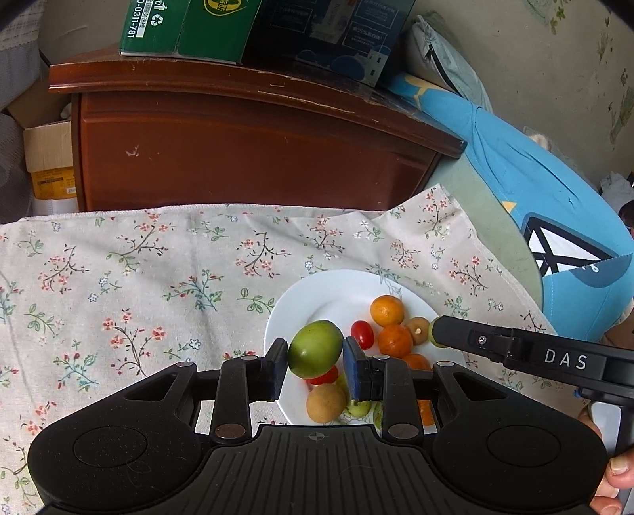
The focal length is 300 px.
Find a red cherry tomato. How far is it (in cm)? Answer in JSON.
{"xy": [366, 336], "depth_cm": 25.0}
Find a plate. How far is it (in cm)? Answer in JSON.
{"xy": [340, 297], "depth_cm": 28.7}
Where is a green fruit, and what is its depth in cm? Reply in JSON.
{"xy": [357, 408], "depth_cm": 19.4}
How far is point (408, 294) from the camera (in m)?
0.316
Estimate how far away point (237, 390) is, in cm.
8.0
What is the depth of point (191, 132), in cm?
24.4
